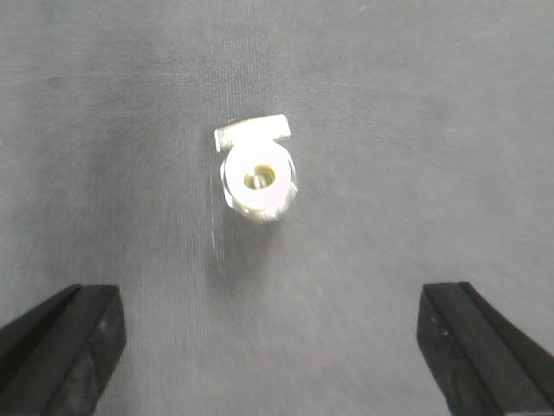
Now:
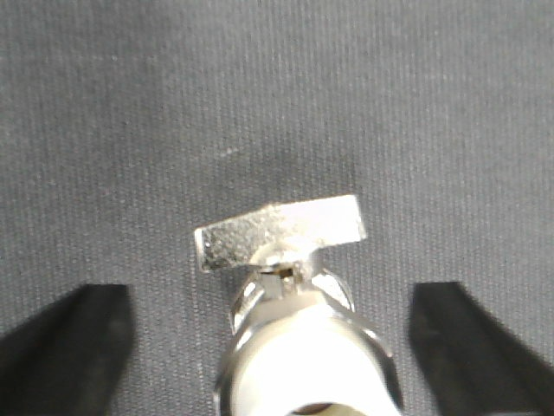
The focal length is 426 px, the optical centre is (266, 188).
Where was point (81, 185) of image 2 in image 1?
[167, 129]
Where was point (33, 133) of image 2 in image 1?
[145, 102]
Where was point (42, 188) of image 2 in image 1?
[147, 129]
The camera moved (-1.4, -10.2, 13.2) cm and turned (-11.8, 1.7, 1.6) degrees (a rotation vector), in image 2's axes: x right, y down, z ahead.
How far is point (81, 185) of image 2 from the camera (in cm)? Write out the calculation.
Match in image 1: (167, 129)
Lens distortion: small
Corrected for the turn = (167, 129) rotated by (11.8, -1.7, -1.6) degrees = (145, 38)
Shift in y = 38 − 185 = -147 px
Pixels from centre = 38 − 188 = -150 px
Depth = (focal length × move down − pixels from centre × move ahead) / shift = (426 × (-10.2) − (-150) × 13.2) / (-147) = (-4345.2 − (-1980)) / (-147) = -2365.2 / (-147) = 16.1 cm
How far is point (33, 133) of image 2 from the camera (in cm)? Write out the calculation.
Match in image 1: (145, 102)
Lens distortion: small
Corrected for the turn = (145, 102) rotated by (11.8, -1.7, -1.6) degrees = (119, 8)
Shift in y = 8 − 133 = -125 px
Pixels from centre = 8 − 188 = -180 px
Depth = (focal length × move down − pixels from centre × move ahead) / shift = (426 × (-10.2) − (-180) × 13.2) / (-125) = (-4345.2 − (-2376)) / (-125) = -1969.2 / (-125) = 15.8 cm
